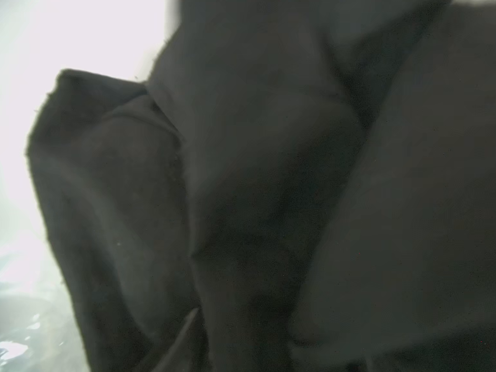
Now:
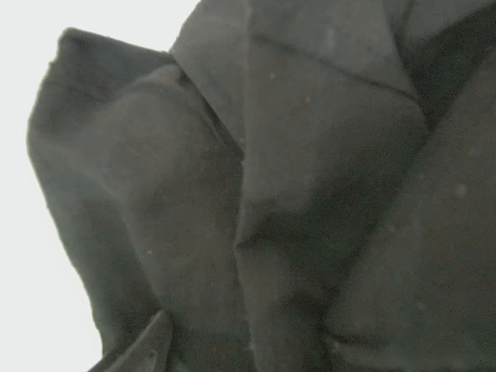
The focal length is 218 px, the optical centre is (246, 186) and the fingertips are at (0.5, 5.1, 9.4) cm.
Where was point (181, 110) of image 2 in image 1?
[152, 128]
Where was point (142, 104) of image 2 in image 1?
[121, 125]
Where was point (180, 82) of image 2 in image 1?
[152, 108]
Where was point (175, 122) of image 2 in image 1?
[147, 137]
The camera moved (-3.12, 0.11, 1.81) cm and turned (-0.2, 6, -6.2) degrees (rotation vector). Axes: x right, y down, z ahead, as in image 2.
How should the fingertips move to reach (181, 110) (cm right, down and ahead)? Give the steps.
In image 1: (152, 128)
Lens distortion: small
Corrected for the turn = (152, 128) rotated by (0.2, -6, 6.2) degrees = (131, 113)
Shift in x = 131 − 181 = -50 px
Pixels from centre = 131 − 246 = -115 px
Depth = (focal length × move right − pixels from centre × move ahead) / shift = (218 × (-3.12) − (-115) × 1.81) / (-50) = (-680.16 − (-208.15)) / (-50) = -472.01 / (-50) = 9.4 cm
Right of the camera ≈ -2.8 cm
Down from the camera ≈ -3.1 cm
Offset = (right, down, depth) − fingertips = (-2.8, -3.1, 9.4) − (0.5, 5.1, 9.4) = (-3.3, -8.2, 0.0) cm
Between the fingers? no
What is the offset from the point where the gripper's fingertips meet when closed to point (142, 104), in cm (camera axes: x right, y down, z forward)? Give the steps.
In image 1: (121, 125)
Lens distortion: small
Corrected for the turn = (121, 125) rotated by (0.2, -6, 6.2) degrees = (97, 105)
Shift in x = 97 − 142 = -45 px
Pixels from centre = 97 − 246 = -149 px
Depth = (focal length × move right − pixels from centre × move ahead) / shift = (218 × (-3.12) − (-149) × 1.81) / (-45) = (-680.16 − (-269.69)) / (-45) = -410.47 / (-45) = 9.1 cm
Right of the camera ≈ -4.4 cm
Down from the camera ≈ -3.2 cm
Offset = (right, down, depth) − fingertips = (-4.4, -3.2, 9.1) − (0.5, 5.1, 9.4) = (-4.9, -8.3, -0.3) cm
Between the fingers? no
